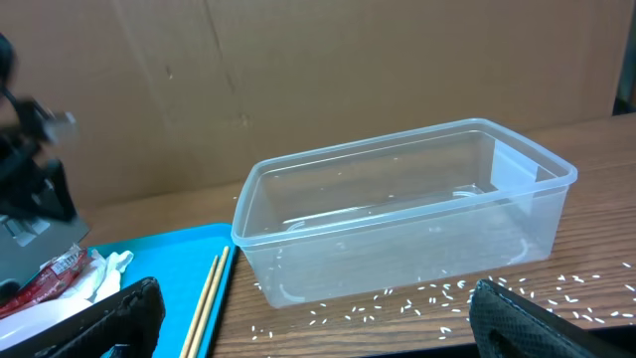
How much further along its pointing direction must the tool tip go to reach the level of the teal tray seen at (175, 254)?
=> about 301 mm
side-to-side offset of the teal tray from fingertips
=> 203 mm to the left
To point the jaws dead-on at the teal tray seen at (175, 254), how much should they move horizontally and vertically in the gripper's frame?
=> 203 mm to the left; 220 mm down
